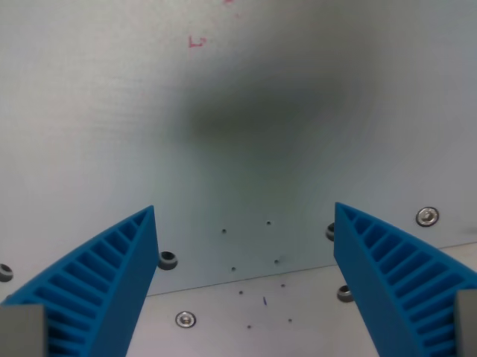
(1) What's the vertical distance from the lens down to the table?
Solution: The camera is at 31.9 cm.
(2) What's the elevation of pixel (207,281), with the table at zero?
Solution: Its height is 0.0 cm.
